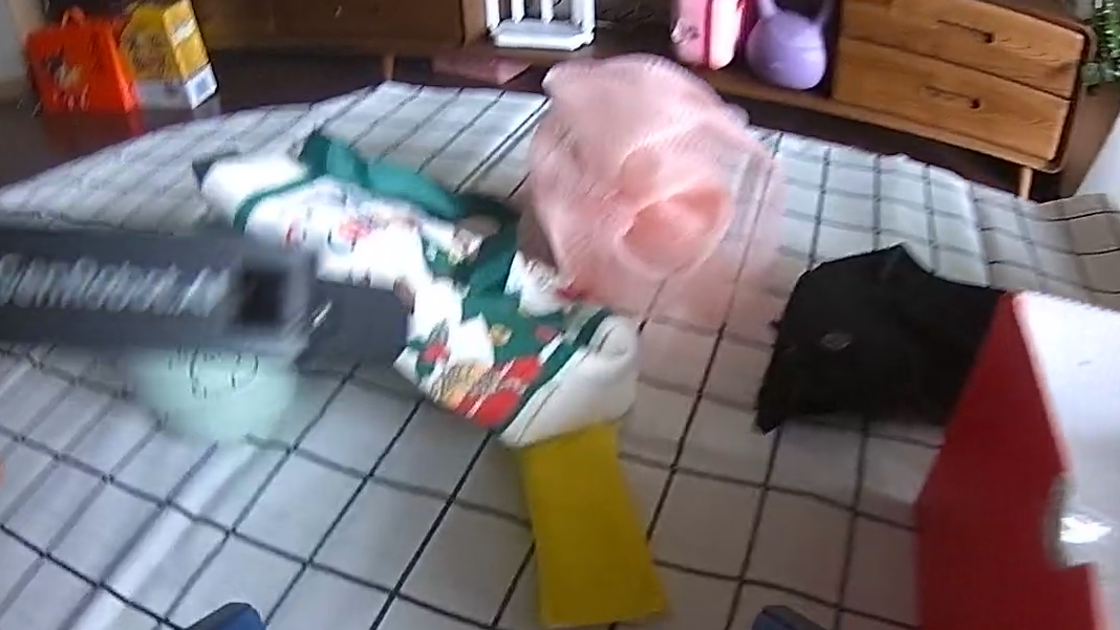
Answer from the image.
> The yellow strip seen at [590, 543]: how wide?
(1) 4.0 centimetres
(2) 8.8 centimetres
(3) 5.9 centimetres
1
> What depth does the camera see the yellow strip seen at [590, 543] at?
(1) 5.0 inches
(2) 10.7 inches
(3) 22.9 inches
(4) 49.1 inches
2
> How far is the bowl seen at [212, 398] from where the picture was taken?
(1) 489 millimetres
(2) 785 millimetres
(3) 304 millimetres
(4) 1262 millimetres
3
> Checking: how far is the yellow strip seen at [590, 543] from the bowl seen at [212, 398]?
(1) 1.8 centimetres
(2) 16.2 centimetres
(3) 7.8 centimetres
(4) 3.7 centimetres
2
